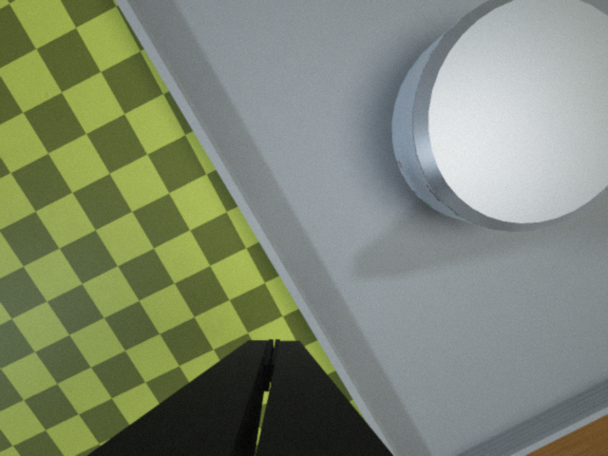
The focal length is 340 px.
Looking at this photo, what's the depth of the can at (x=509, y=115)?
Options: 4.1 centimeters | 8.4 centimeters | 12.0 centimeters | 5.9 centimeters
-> 12.0 centimeters
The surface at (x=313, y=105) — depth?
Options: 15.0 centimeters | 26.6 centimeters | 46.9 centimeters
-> 15.0 centimeters
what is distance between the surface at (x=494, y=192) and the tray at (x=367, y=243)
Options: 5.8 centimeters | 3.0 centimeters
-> 5.8 centimeters
